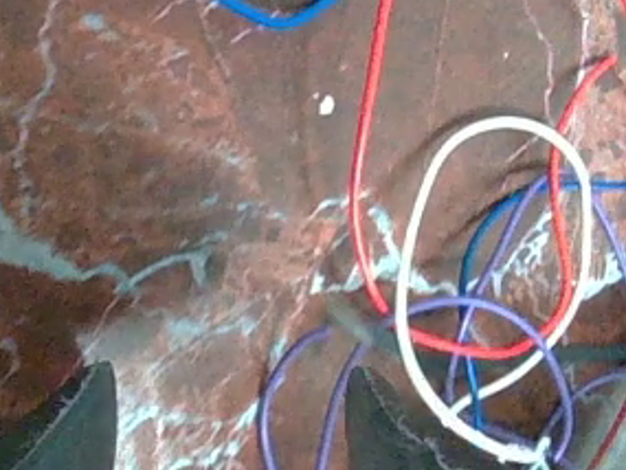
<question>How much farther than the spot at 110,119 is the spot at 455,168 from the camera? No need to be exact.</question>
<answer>6 centimeters</answer>
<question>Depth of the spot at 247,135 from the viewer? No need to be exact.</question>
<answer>16 centimeters</answer>
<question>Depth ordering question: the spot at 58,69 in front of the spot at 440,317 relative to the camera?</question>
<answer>yes</answer>
